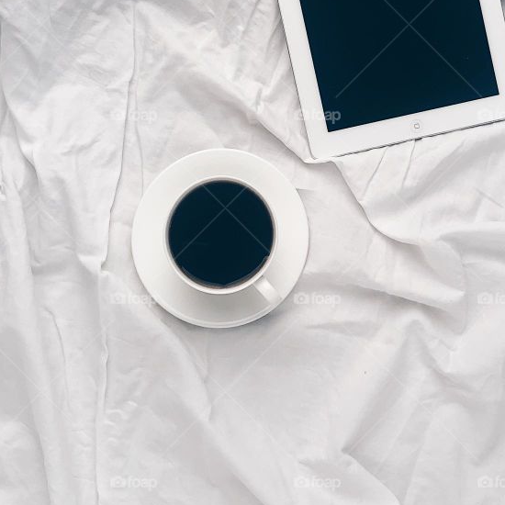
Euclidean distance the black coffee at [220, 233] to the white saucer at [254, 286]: 5.6 centimeters
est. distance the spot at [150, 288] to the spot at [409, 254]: 22.2 centimeters
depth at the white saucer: 106.7 centimeters
